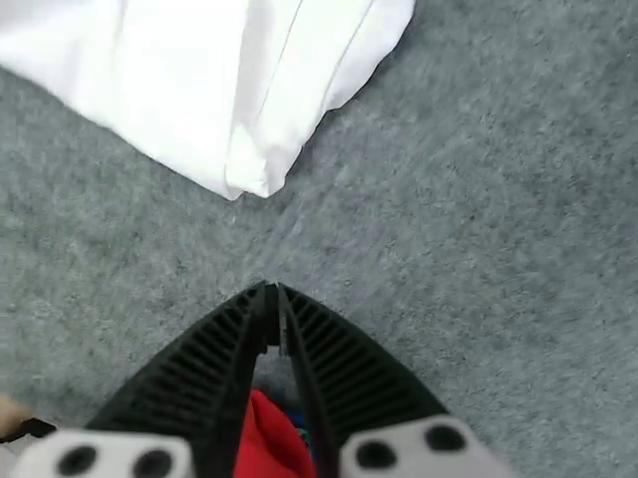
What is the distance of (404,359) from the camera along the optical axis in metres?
0.252

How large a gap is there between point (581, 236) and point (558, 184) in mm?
32

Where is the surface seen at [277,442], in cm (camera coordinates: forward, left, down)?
(21.9, 1.7, 10.1)

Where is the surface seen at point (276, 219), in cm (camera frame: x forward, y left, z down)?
(22.2, 1.8, -0.7)

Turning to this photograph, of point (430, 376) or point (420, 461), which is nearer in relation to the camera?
point (420, 461)

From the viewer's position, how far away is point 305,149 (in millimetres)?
210

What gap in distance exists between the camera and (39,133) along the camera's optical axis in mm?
200

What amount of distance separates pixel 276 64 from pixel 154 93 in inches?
2.16

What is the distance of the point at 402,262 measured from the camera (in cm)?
23.1

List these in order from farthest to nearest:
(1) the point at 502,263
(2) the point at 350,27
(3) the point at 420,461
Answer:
(1) the point at 502,263, (2) the point at 350,27, (3) the point at 420,461

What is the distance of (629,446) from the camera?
28.2cm

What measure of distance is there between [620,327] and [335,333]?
8.62 inches

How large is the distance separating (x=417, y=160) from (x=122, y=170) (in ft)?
0.449

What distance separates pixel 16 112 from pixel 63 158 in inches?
1.02

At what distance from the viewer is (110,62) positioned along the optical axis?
0.630ft

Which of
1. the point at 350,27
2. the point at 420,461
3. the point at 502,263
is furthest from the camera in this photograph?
the point at 502,263

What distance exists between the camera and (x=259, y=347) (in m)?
0.119

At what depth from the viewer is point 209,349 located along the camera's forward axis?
0.103 meters

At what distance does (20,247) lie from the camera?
21.7 centimetres

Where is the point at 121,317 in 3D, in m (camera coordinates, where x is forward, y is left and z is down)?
(0.235, 0.099, 0.043)

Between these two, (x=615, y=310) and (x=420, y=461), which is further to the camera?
(x=615, y=310)

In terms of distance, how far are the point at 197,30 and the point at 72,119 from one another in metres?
0.068
